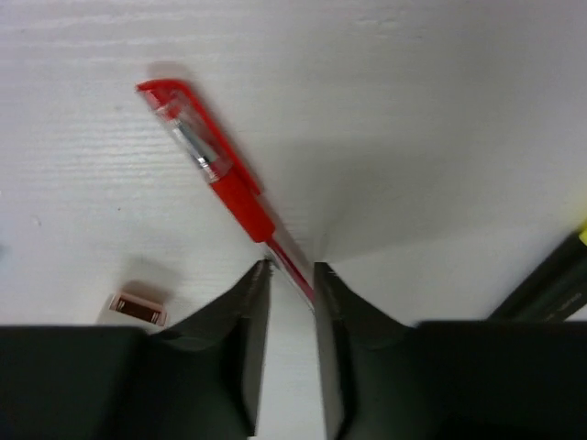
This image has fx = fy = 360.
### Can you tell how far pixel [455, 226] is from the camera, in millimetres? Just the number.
143

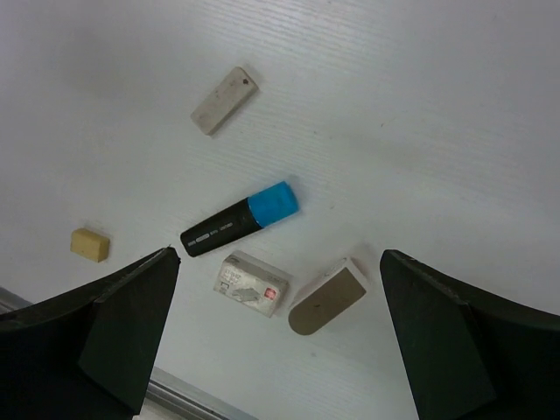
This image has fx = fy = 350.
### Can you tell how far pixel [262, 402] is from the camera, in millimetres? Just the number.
318

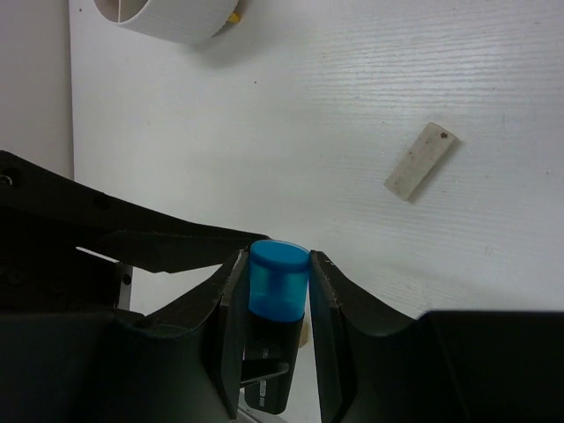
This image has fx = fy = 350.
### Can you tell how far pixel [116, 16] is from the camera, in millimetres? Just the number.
317

